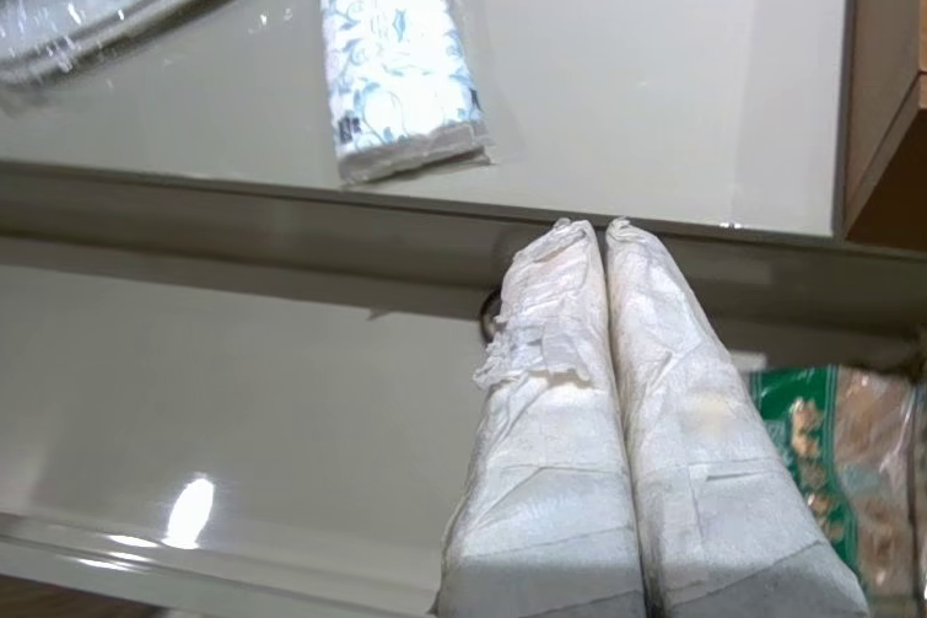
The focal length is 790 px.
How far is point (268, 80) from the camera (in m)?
0.59
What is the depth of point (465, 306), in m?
0.73
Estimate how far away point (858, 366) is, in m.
0.62
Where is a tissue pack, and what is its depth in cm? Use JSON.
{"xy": [399, 54], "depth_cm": 53.7}
